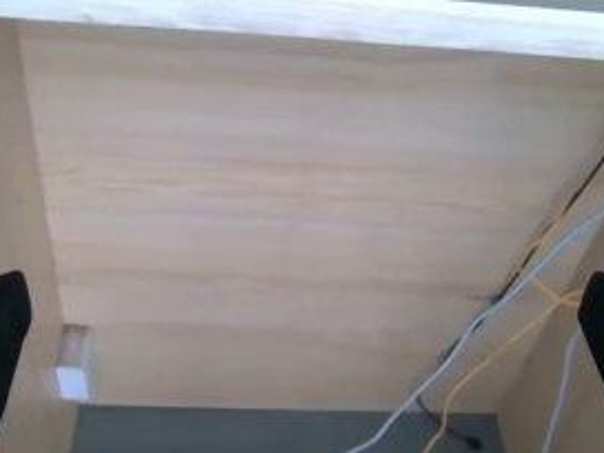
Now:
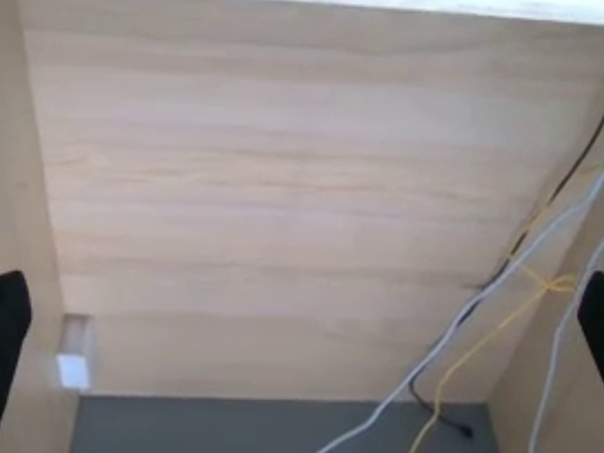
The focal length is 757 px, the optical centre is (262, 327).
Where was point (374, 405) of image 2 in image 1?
[382, 417]
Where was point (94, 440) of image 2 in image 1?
[94, 452]
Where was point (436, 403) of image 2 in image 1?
[444, 414]
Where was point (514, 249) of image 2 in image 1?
[524, 262]
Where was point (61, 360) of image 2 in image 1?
[59, 371]
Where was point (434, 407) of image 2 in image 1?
[442, 419]
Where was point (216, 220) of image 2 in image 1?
[219, 231]
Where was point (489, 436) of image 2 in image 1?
[498, 448]
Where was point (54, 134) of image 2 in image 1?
[52, 144]
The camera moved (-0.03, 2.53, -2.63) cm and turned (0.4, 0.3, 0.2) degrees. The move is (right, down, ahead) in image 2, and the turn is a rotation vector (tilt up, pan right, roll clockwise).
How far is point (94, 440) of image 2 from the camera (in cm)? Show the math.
Match in image 1: (94, 452)
Lens distortion: small
With the camera's turn undone = (94, 452) rotated by (-0.4, -0.3, -0.2) degrees = (90, 458)
Parallax in y = 458 − 440 = 18 px
Pixels from centre = 458 − 327 = 131 px
Depth = (focal length × move down − pixels from centre × move ahead) / parallax = (757 × 2.53 − 131 × (-2.63)) / 18 = (1915.21 − (-344.53)) / 18 = 2259.74 / 18 = 125.5 cm
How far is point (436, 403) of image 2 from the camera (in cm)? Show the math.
Match in image 1: (444, 414)
Lens distortion: small
With the camera's turn undone = (444, 414) rotated by (-0.4, -0.3, -0.2) degrees = (440, 419)
Parallax in y = 419 − 403 = 16 px
Pixels from centre = 419 − 327 = 92 px
Depth = (focal length × move down − pixels from centre × move ahead) / parallax = (757 × 2.53 − 92 × (-2.63)) / 16 = (1915.21 − (-241.96)) / 16 = 2157.17 / 16 = 134.8 cm
